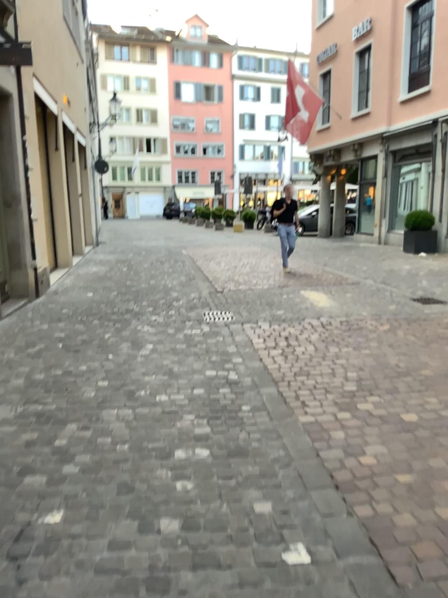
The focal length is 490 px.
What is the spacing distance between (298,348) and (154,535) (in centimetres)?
266

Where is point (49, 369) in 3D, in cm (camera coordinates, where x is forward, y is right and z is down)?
(388, -137, 60)

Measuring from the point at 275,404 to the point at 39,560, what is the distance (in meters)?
1.87

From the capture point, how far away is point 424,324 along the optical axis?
4.89m

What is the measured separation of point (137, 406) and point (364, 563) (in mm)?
1847

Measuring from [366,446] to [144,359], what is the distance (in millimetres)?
2043

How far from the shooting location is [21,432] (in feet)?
9.59

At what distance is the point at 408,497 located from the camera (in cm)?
225

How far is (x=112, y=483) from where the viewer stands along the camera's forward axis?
236cm

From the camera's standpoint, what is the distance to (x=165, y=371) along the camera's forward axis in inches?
155

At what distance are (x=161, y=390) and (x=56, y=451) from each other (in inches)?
40.4

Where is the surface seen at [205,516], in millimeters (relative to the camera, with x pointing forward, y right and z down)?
(2121, -76, 963)

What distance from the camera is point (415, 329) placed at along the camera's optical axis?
4773mm

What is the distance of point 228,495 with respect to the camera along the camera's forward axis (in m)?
2.30

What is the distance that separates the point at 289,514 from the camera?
2.16m

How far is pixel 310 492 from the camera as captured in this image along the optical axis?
91.4 inches

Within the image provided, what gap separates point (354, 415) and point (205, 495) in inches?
48.9

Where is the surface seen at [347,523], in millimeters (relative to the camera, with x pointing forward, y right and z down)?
(2105, 532, 985)
